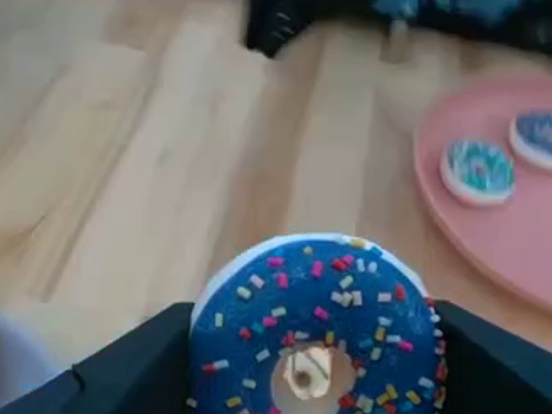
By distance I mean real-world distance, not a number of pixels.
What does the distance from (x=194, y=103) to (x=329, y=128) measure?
9.6cm

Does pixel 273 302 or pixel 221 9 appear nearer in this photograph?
pixel 273 302

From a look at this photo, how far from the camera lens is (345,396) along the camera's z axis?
0.306ft

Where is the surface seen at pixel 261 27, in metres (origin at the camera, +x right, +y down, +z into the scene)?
(-0.008, -0.091, 0.284)

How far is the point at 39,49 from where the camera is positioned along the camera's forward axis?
403 mm

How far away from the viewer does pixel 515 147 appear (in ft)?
1.233

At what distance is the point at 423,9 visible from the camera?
1.515 feet

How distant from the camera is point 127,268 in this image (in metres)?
0.301

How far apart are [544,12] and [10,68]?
41.0 centimetres

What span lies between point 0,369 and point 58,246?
83mm

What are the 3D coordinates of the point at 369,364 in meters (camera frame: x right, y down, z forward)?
(0.016, 0.027, 0.092)

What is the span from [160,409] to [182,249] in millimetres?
236

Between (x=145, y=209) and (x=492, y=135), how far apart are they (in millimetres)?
241

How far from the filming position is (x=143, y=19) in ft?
1.442

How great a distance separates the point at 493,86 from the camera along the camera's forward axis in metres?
0.398

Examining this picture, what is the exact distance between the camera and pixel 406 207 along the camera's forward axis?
1.154ft

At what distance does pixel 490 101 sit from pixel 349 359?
0.348 metres

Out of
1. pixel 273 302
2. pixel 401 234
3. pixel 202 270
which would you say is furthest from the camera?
pixel 401 234

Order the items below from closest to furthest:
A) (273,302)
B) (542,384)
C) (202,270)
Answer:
(542,384) → (273,302) → (202,270)

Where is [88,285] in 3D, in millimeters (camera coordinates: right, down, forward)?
(-102, 42, 291)

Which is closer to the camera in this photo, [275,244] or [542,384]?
[542,384]

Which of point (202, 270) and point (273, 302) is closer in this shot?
point (273, 302)

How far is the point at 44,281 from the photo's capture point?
0.290 m
